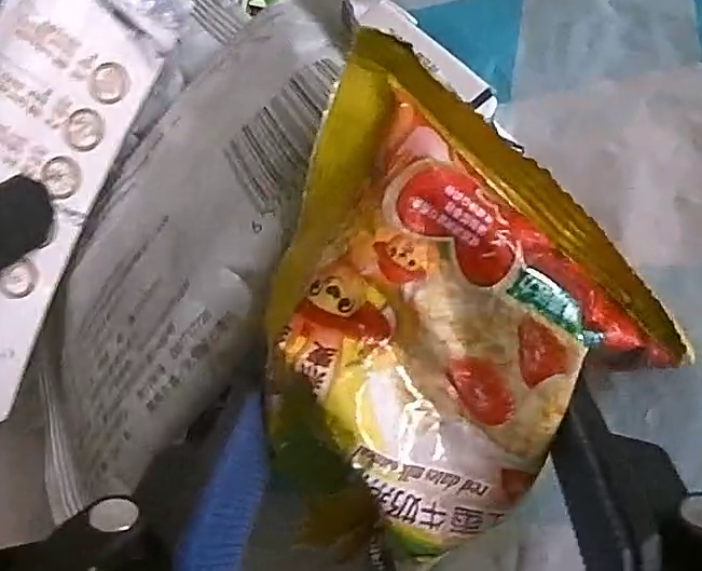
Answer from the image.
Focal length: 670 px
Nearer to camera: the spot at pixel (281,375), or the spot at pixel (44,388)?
The spot at pixel (281,375)
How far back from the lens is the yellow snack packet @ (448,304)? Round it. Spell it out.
Ten centimetres
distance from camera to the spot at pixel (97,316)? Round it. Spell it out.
Sixteen centimetres
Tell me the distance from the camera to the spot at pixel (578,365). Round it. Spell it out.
Ten centimetres
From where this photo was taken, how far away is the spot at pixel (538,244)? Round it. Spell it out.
Eleven centimetres
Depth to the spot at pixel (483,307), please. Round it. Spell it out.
Ten centimetres
